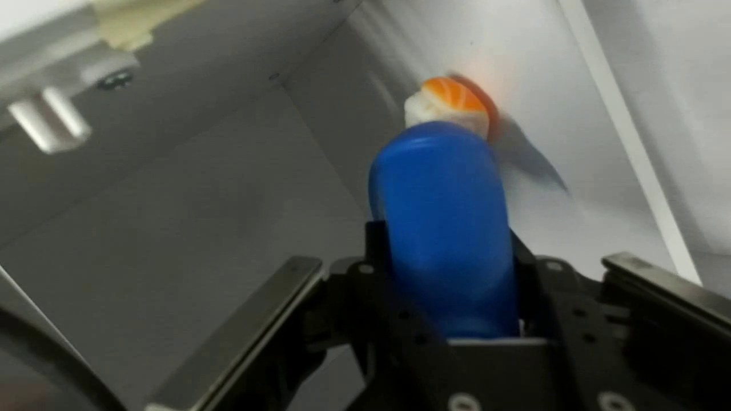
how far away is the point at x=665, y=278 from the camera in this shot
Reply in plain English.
Depth: 11.7 centimetres.
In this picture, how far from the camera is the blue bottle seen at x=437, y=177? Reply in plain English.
Depth: 13.8 centimetres.
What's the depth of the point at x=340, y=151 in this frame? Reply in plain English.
The depth is 34.5 centimetres.
